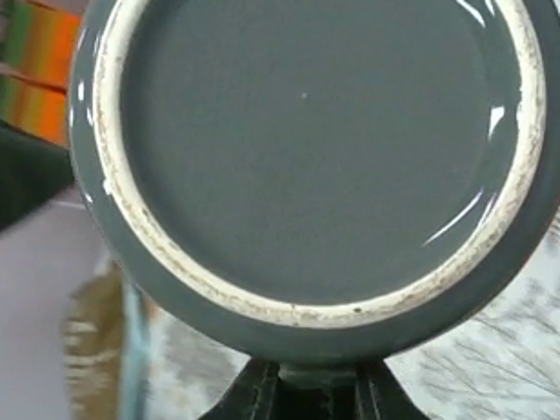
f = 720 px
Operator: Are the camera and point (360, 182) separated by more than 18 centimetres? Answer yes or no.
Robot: no
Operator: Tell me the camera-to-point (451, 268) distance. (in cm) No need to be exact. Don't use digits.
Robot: eleven centimetres
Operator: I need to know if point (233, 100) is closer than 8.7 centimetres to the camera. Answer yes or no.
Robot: no
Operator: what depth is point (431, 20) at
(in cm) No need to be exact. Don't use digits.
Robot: eleven centimetres
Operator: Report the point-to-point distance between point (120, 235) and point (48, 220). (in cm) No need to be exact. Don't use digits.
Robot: eighty-four centimetres
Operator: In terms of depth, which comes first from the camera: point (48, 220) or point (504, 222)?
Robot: point (504, 222)
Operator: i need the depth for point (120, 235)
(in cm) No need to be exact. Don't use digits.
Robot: eleven centimetres
